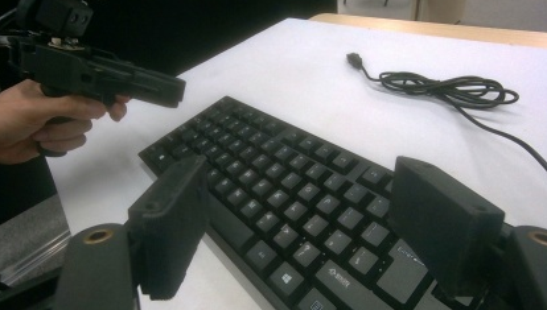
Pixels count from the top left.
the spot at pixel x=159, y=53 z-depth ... 56.3 cm.
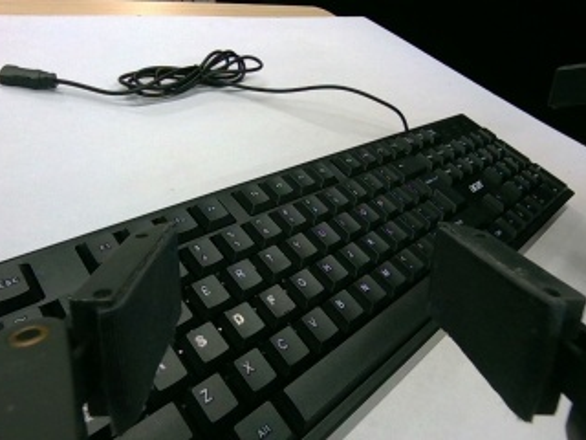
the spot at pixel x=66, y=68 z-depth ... 29.5 cm.
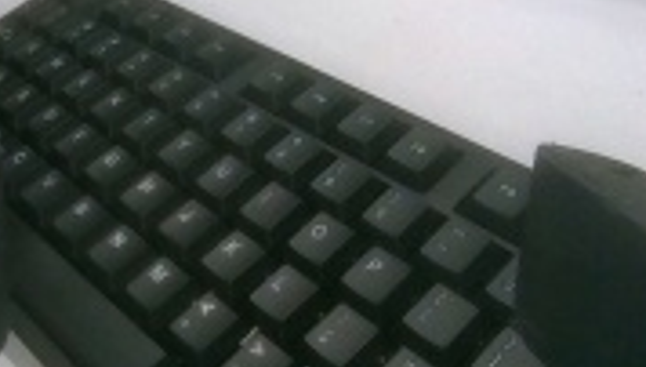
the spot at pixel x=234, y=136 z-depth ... 24.3 cm.
